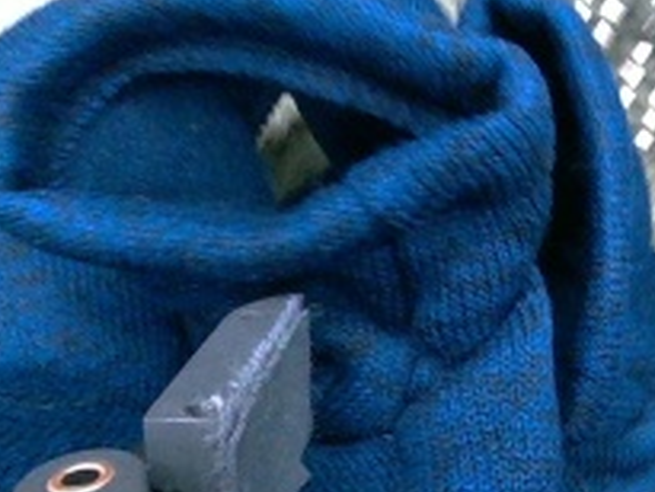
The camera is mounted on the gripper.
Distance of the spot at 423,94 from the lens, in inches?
It's 4.1 in away.
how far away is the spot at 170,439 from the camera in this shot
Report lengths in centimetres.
Somewhere near 7.2 cm.
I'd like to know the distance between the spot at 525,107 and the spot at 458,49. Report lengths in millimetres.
Close to 12 mm.
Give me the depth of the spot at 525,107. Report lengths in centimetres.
9.8 cm, roughly.
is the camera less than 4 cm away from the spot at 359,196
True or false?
false
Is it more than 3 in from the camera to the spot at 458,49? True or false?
true
